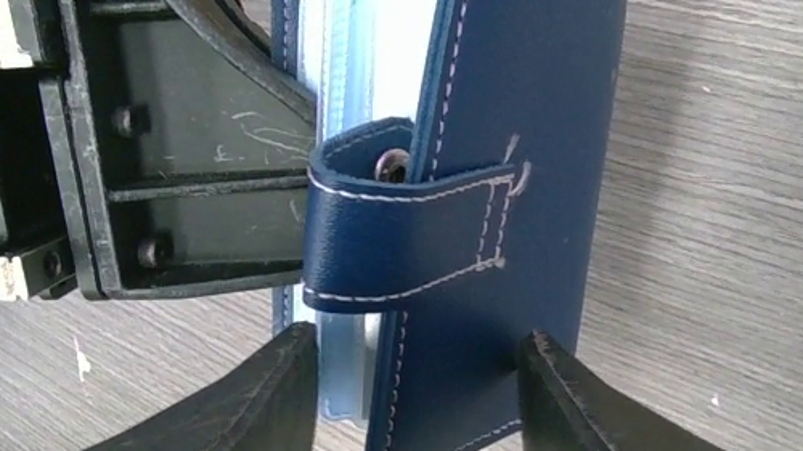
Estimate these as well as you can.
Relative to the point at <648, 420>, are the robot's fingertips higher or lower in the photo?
higher

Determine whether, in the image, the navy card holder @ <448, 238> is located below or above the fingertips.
above

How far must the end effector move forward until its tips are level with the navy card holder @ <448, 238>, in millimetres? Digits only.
6

